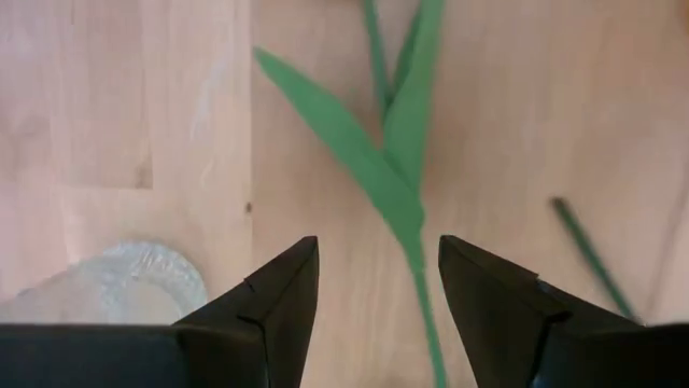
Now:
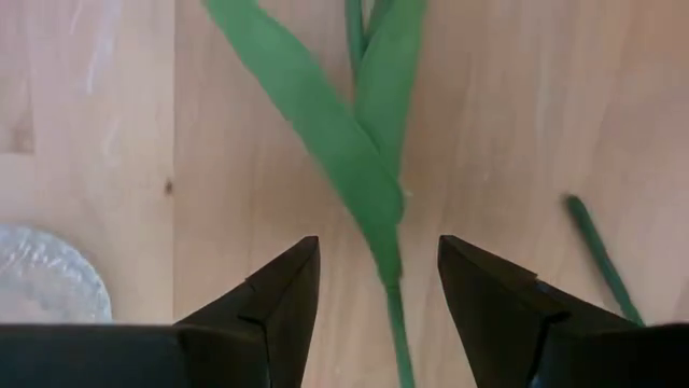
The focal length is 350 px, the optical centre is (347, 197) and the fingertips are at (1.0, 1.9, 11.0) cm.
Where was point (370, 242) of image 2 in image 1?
[401, 241]
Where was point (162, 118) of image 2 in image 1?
[242, 158]
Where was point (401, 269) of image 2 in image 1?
[425, 261]
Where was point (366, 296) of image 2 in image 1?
[399, 282]
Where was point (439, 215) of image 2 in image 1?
[454, 217]
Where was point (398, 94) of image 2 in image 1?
[416, 131]
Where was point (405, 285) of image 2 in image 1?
[429, 273]
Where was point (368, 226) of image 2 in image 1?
[398, 231]
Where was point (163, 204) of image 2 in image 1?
[244, 220]
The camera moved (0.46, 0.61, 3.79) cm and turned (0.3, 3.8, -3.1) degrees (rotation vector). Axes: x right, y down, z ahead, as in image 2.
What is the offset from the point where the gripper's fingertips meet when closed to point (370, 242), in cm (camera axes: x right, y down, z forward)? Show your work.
Same point in image 1: (401, 241)
Lens distortion: small
Corrected for the turn = (401, 241) rotated by (-0.3, -3.8, 3.1) degrees = (375, 245)
Parallax in x = 375 - 370 = 5 px, too small to triangulate
Estimated depth ≈ 12.0 cm
Right of the camera = (x - centre x) × depth / focal length = (370 - 347) × 12.0 / 350 = 0.8 cm
Down from the camera = (y - centre y) × depth / focal length = (242 - 197) × 12.0 / 350 = 1.5 cm
Offset = (right, down, depth) - fingertips = (0.8, 1.5, 12.0) - (1.0, 1.9, 11.0) = (-0.2, -0.4, 1.0) cm
Between the fingers? maybe
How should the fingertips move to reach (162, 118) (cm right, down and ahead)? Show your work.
Same point in image 1: (242, 158)
Lens distortion: small
Corrected for the turn = (242, 158) rotated by (-0.3, -3.8, 3.1) degrees = (219, 153)
Parallax in x = 219 - 162 = 57 px
Pixels from centre = 219 - 347 = -128 px
Depth = (focal length × move right - pixels from centre × move ahead) / parallax = (350 × 0.46 - (-128) × 3.79) / 57 = (161 - (-485.12)) / 57 = 646.12 / 57 = 11.3 cm
Right of the camera = (x - centre x) × depth / focal length = (162 - 347) × 11.3 / 350 = -6.0 cm
Down from the camera = (y - centre y) × depth / focal length = (118 - 197) × 11.3 / 350 = -2.6 cm
Offset = (right, down, depth) - fingertips = (-6.0, -2.6, 11.3) - (1.0, 1.9, 11.0) = (-7.0, -4.5, 0.3) cm
Between the fingers? no
